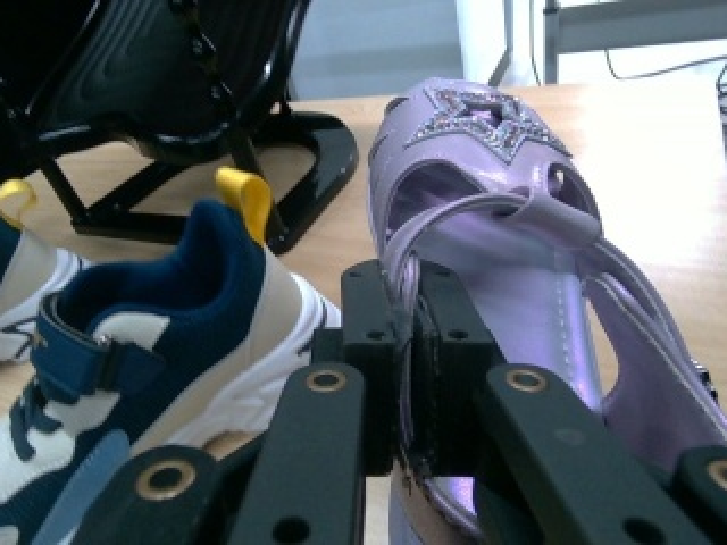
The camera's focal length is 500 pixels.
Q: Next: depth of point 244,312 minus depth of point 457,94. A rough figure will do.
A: Point 244,312 is 65 millimetres farther back.
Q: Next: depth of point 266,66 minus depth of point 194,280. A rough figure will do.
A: Point 266,66 is 75 millimetres farther back.
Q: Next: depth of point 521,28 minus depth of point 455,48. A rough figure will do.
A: Point 521,28 is 652 millimetres farther back.
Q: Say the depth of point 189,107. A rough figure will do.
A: About 346 millimetres.
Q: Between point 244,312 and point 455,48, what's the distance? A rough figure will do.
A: Estimated: 1707 millimetres.
